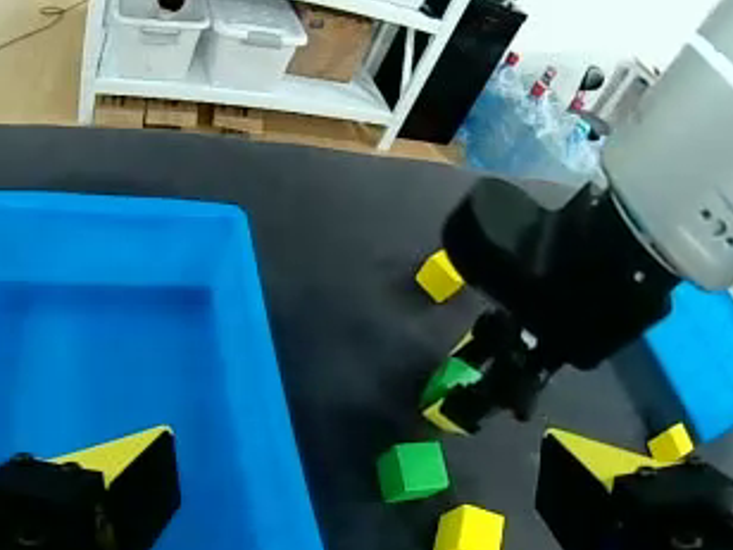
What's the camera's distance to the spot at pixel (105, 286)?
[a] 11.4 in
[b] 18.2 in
a
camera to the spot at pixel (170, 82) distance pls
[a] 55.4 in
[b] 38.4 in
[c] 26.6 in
a
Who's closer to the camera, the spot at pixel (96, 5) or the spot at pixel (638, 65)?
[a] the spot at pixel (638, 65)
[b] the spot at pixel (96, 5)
b
